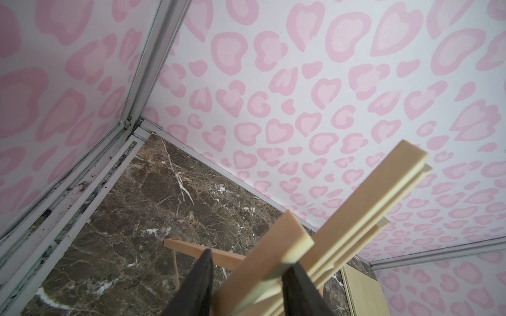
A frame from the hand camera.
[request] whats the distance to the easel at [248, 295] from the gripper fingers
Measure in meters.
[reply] I'd put it at 0.023 m.
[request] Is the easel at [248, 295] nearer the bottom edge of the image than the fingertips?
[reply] Yes.
